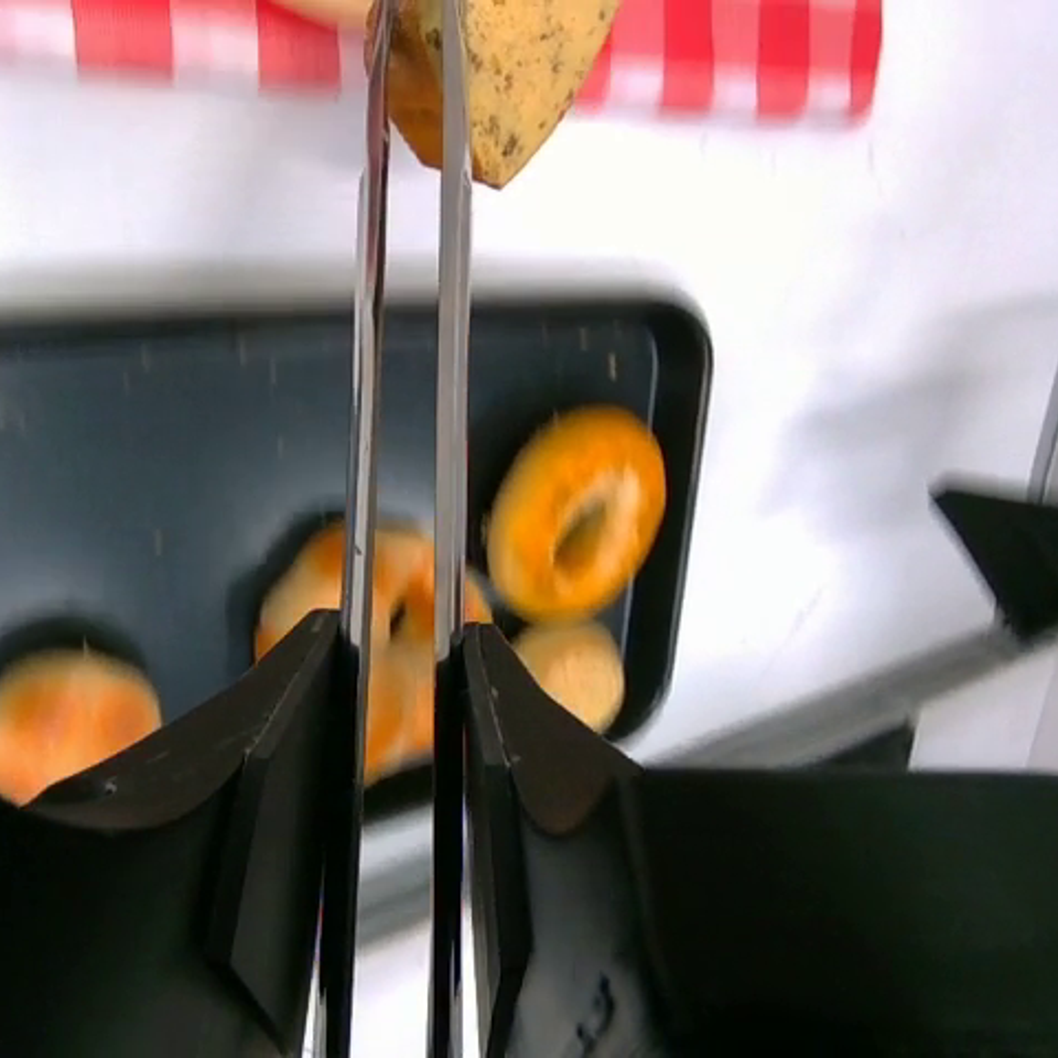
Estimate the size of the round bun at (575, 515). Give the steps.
Real size ≈ 10.3 cm
Edges: (525, 618), (627, 413)
Size in pixels = √((627 − 525)² + (618 − 413)²) = 229 px
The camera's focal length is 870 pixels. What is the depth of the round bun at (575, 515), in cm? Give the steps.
Depth = focal length × real size ÷ size in pixels = 870 × 10.3 ÷ 229 = 39.1 cm
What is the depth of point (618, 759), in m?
0.08
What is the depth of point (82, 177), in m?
0.28
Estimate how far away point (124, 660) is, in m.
0.34
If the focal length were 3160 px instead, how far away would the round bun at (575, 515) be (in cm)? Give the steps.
Depth = focal length × real size ÷ size in pixels = 3160 × 10.3 ÷ 229 = 142.1 cm
